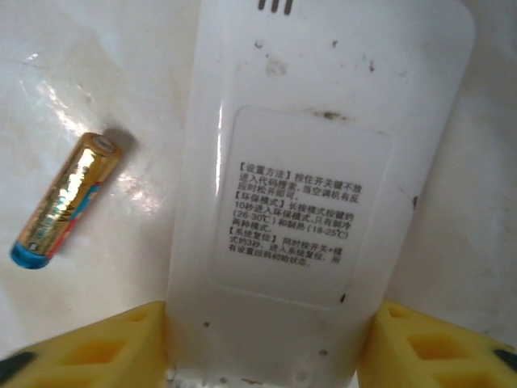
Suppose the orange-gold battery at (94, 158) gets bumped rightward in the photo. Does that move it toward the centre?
yes
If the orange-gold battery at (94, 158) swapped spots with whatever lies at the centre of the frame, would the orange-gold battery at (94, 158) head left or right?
right
